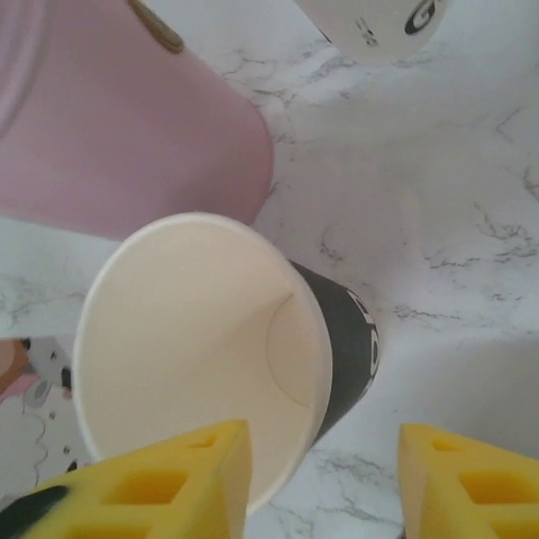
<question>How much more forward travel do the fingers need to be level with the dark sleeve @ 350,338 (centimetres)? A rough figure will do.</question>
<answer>6 cm</answer>
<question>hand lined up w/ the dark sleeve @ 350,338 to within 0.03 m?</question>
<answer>yes</answer>
